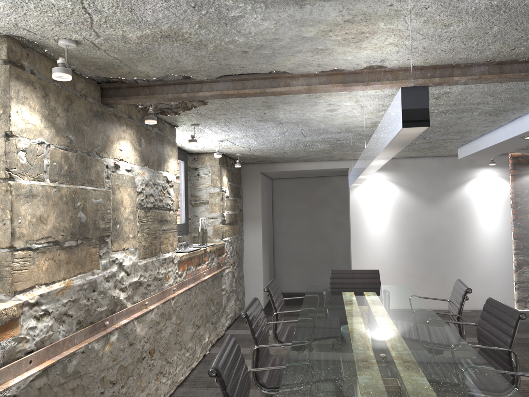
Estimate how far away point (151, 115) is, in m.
2.85
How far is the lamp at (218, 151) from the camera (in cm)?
464.7
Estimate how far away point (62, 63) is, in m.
1.89
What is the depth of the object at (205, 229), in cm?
493.2
